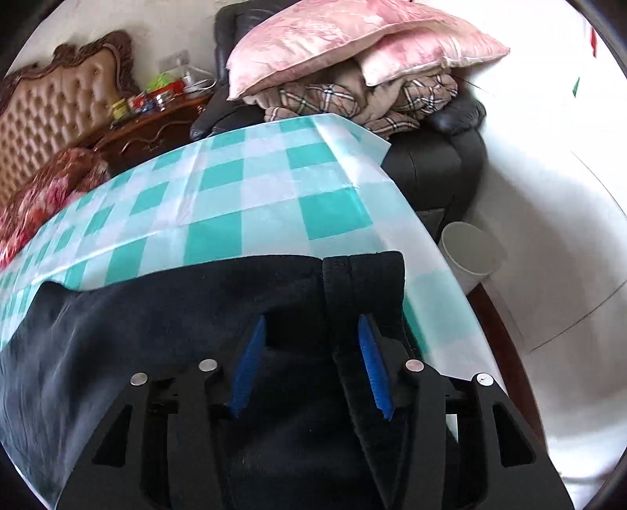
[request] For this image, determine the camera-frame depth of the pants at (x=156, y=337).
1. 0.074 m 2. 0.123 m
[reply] 2.
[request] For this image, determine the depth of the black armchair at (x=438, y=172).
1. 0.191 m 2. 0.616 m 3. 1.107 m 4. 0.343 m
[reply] 2.
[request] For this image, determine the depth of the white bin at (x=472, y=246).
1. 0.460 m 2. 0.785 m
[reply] 2.
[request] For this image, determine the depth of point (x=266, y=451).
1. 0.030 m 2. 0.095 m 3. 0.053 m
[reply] 2.
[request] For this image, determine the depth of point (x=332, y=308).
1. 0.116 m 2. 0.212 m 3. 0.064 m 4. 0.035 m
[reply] 1.
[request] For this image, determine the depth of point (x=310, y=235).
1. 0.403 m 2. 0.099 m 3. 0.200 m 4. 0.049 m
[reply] 3.
